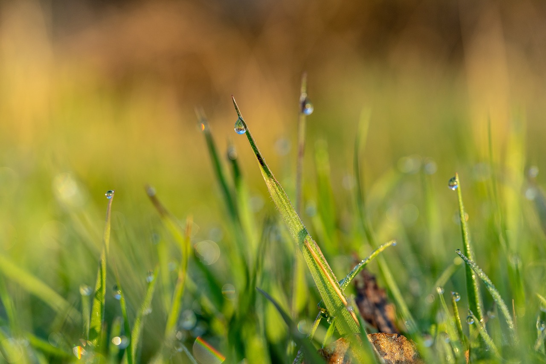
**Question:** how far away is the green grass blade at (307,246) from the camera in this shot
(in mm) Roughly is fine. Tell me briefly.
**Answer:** 91mm, roughly.

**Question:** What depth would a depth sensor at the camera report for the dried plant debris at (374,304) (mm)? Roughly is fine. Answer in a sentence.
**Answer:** Its depth is about 114mm.

